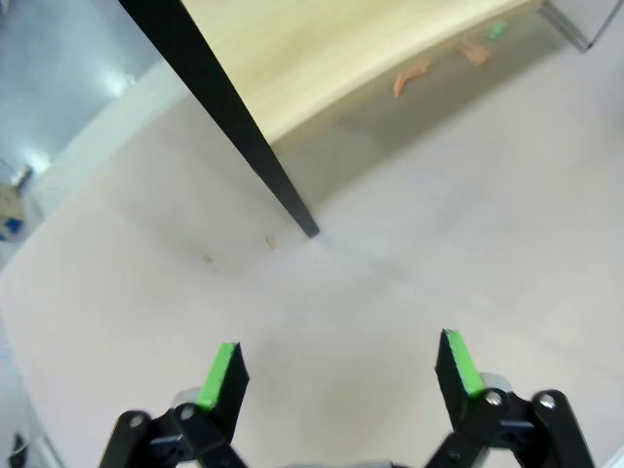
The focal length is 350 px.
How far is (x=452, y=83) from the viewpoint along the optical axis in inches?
12.15

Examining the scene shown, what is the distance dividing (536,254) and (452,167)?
0.111 metres

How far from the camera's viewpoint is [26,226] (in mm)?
1433

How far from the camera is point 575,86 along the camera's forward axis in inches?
11.40

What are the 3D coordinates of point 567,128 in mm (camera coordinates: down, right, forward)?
(-116, 265, 285)

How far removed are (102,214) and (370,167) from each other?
0.281 m

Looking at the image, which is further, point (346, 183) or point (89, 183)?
point (89, 183)

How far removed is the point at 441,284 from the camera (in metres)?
0.281

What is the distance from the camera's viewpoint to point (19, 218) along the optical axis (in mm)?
1407

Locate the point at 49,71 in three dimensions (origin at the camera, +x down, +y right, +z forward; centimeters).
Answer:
(-95.4, -149.3, 143.3)

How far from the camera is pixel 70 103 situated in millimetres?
1444

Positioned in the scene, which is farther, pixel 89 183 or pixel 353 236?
pixel 89 183

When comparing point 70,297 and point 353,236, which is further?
point 70,297

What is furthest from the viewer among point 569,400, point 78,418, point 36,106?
point 36,106

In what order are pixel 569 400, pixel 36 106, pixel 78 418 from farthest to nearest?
pixel 36 106
pixel 78 418
pixel 569 400

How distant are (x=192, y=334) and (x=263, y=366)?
0.071 meters

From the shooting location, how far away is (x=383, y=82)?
15.1 cm

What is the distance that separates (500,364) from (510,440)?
215 millimetres

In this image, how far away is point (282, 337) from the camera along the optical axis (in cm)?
29.0

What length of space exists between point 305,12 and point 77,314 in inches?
14.16

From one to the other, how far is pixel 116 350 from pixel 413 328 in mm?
285

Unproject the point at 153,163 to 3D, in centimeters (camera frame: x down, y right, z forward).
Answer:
(-7.9, -16.4, 33.5)

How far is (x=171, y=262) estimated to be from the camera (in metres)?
0.313
